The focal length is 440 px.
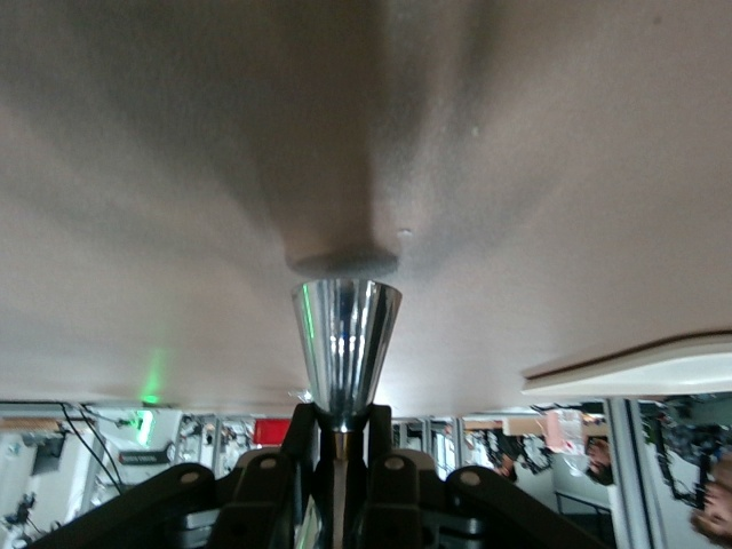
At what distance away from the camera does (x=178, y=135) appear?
8.9 cm

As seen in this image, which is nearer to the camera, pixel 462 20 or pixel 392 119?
pixel 462 20

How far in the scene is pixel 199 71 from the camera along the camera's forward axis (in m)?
0.07

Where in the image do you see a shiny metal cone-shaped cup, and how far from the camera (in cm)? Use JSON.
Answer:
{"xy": [345, 344], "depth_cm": 14.1}

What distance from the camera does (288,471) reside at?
116mm

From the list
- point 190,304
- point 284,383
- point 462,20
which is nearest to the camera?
point 462,20

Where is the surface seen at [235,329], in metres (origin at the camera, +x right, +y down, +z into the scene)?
(-0.081, 0.030, 0.265)

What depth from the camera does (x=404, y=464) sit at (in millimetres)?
117

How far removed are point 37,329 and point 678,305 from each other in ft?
1.17

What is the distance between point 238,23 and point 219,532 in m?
0.09

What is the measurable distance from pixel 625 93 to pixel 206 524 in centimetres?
12.9

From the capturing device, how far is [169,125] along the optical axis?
8.6 centimetres

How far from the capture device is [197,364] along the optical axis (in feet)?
1.34

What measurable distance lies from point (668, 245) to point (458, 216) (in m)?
0.07

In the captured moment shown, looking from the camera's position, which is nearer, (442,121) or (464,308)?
(442,121)

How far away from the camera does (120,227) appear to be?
0.13 metres

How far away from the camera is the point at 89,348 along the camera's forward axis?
32.8cm

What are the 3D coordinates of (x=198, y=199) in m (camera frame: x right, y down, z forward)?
(-0.044, -0.021, 0.114)
